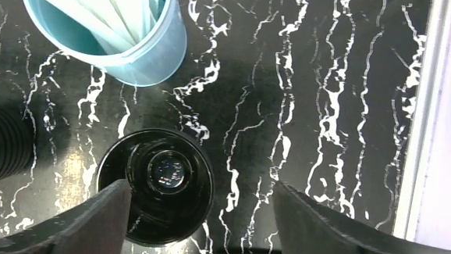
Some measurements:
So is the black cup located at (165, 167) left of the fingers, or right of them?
Left

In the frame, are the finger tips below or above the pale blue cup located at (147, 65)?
Below

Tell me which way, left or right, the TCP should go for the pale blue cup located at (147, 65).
Left

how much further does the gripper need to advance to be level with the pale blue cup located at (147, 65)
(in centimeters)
Roughly 14.3 cm

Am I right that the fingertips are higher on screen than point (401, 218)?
Yes

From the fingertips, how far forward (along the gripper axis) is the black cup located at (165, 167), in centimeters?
Roughly 11.2 cm

